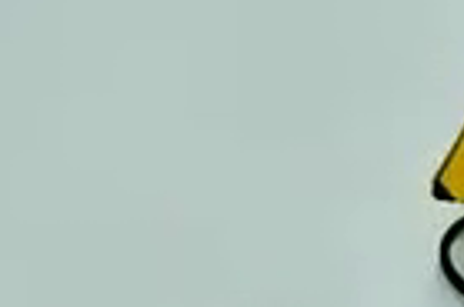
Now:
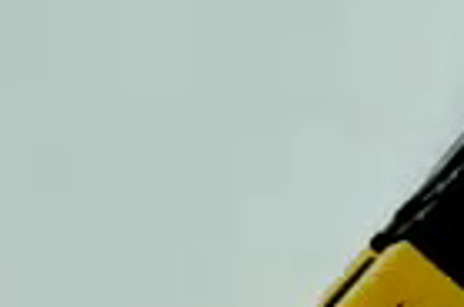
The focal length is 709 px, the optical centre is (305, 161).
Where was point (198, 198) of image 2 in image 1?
[192, 179]
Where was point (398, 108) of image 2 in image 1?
[365, 108]
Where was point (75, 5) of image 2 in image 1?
[95, 27]
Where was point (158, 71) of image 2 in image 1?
[164, 81]
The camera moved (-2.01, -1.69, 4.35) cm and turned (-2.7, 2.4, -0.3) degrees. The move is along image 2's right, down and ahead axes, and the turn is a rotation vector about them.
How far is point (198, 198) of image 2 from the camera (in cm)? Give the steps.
Match in image 1: (192, 179)
Lens distortion: small
Without the rotation = (192, 179) rotated by (2.7, -2.4, 0.3) degrees = (161, 145)
Parallax in y = 145 − 198 = -53 px
Pixels from centre = 145 − 161 = -16 px
Depth = (focal length × move down − pixels from centre × move ahead) ÷ parallax = (709 × (-1.69) − (-16) × 4.35) ÷ (-53) = (-1198.21 − (-69.6)) ÷ (-53) = -1128.61 ÷ (-53) = 21.3 cm
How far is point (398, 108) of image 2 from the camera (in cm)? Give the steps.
Match in image 1: (365, 108)
Lens distortion: small
Without the rotation = (365, 108) rotated by (2.7, -2.4, 0.3) degrees = (336, 75)
Parallax in x = 336 − 398 = -62 px
Pixels from centre = 336 − 305 = 31 px
Depth = (focal length × move right − pixels from centre × move ahead) ÷ parallax = (709 × (-2.01) − 31 × 4.35) ÷ (-62) = (-1425.09 − 134.85) ÷ (-62) = -1559.94 ÷ (-62) = 25.2 cm
